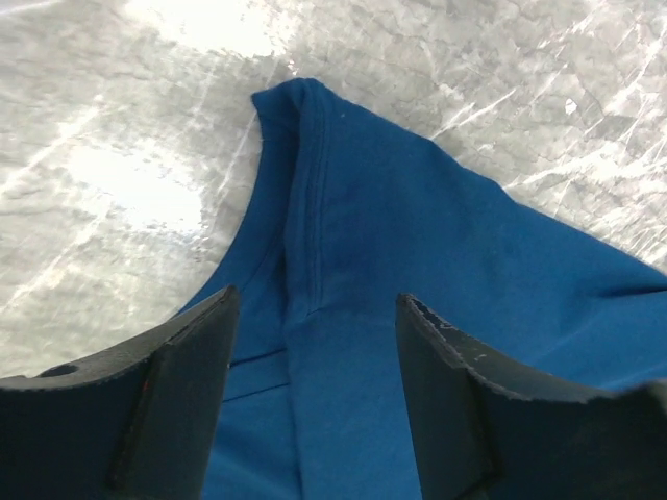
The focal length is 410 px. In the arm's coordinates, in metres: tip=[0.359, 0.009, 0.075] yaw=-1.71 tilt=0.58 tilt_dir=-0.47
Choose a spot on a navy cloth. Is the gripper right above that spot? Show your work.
Navy cloth: pixel (362, 216)
Spot straight below the gripper: (296, 250)
Gap right in the picture ≈ 0.032 m
Gap up in the picture ≈ 0.016 m
Picture right, in the arm's axes = (cos(yaw), sin(yaw)) = (cos(-1.71), sin(-1.71)) = (-0.139, -0.990)
Picture up, in the arm's axes = (-sin(yaw), cos(yaw)) = (0.990, -0.139)
Move = gap right · picture right + gap up · picture up = 0.032 · (-0.139, -0.990) + 0.016 · (0.990, -0.139) = (0.011, -0.034) m
New position = tip + move = (0.359, 0.009) + (0.011, -0.034) = (0.370, -0.025) m
Length of the move = √(0.011² + (-0.034)²) = 0.036 m
Lined up (within 0.02 m)? 0.036 ≥ 0.02, so no
